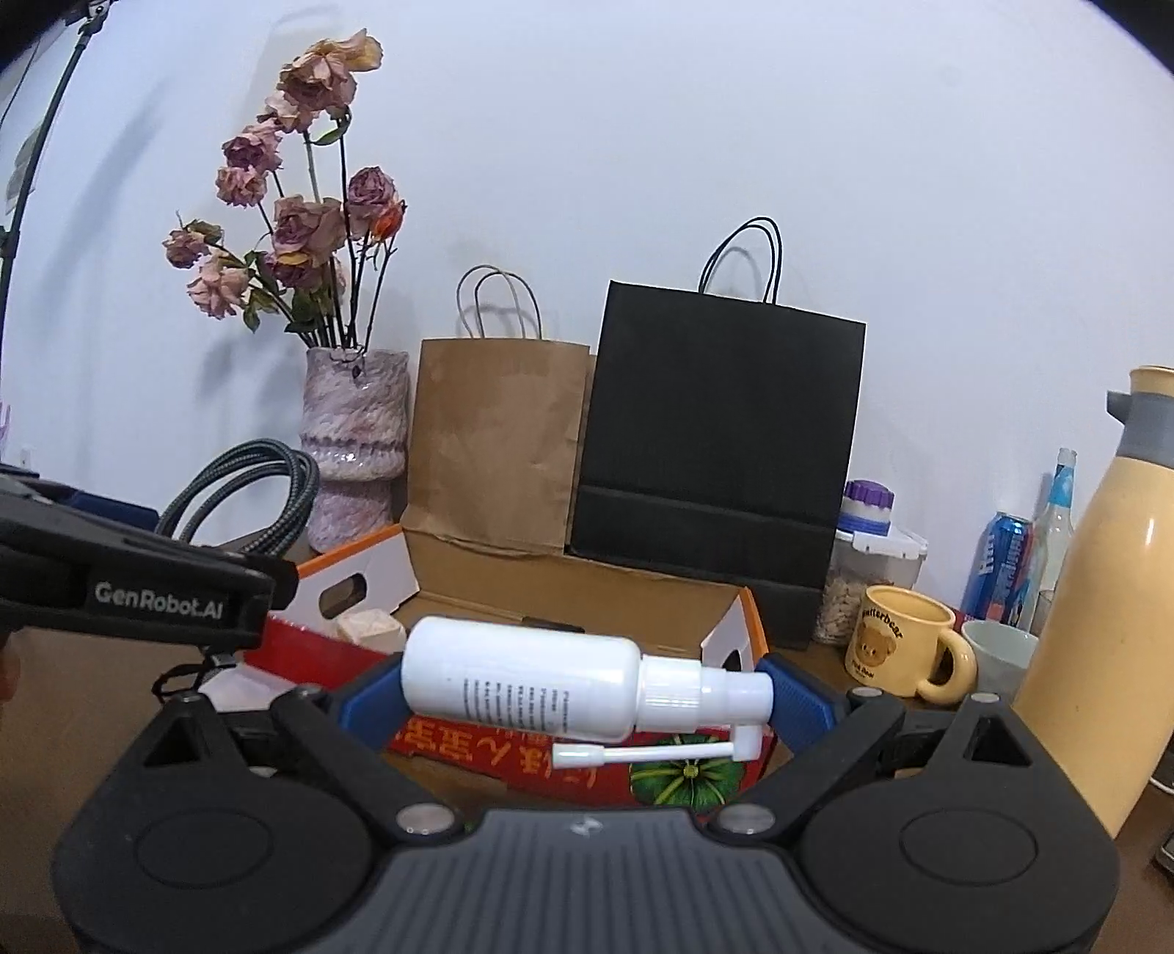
<question>Suppose a sound pulse were emitted from the camera. Which would it hit sooner, the yellow mug at x=902, y=634 or the white bottle at x=507, y=677?</question>
<answer>The white bottle.</answer>
<question>Suppose someone stood far beyond both objects, looking straight back toward the camera. Which would be farther from them, the white bottle at x=507, y=677 or the yellow mug at x=902, y=634?</question>
<answer>The white bottle.</answer>
<question>If you cut out the yellow mug at x=902, y=634 and the white bottle at x=507, y=677 and pasted them in a row keeping their left-to-right order, which would be leftmost, the white bottle at x=507, y=677 or the yellow mug at x=902, y=634?</question>
<answer>The white bottle.</answer>
<question>If a sideways scanning beam hits the white bottle at x=507, y=677 after the yellow mug at x=902, y=634, is it travelling toward the left or right?</question>
<answer>Left.</answer>
